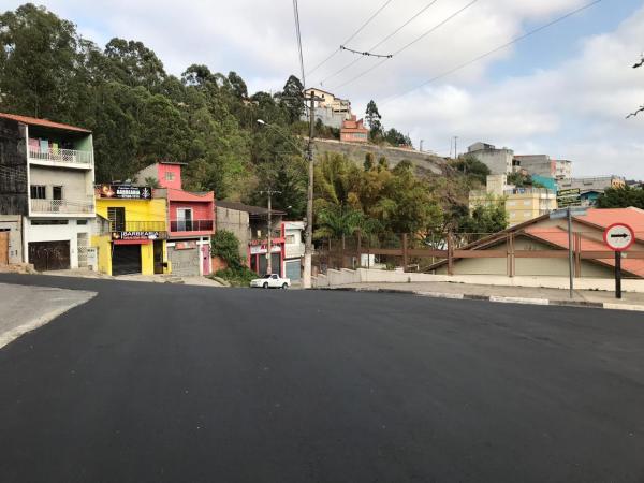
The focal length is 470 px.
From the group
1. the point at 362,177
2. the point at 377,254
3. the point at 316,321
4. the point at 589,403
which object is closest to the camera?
the point at 589,403

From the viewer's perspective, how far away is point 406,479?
10.5ft

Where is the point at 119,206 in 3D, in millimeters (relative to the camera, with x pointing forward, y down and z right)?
(37531, -2791, -16188)

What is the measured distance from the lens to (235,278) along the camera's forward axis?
42.7 m

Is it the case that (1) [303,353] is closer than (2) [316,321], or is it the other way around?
(1) [303,353]

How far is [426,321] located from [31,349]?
6549 millimetres

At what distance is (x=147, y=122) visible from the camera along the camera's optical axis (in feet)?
167

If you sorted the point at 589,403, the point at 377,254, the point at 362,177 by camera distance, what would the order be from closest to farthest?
the point at 589,403
the point at 377,254
the point at 362,177

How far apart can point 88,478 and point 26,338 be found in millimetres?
5014

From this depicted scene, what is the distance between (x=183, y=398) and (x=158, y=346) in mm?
2313

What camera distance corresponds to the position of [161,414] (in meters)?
4.20

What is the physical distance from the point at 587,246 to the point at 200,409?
15732mm

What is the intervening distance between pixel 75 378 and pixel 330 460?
130 inches

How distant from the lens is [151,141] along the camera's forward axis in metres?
50.7

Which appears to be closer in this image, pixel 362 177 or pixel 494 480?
pixel 494 480

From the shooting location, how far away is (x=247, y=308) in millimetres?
10586

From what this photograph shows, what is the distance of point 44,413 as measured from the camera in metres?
4.23

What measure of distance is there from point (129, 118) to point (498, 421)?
48185 mm

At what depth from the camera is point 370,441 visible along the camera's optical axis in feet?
12.2

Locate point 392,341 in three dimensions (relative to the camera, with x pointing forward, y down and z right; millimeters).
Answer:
(7133, 1526, 1069)

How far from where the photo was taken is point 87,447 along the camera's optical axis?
11.8ft

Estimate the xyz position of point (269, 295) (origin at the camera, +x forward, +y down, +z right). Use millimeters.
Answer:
(14195, 1640, -1575)
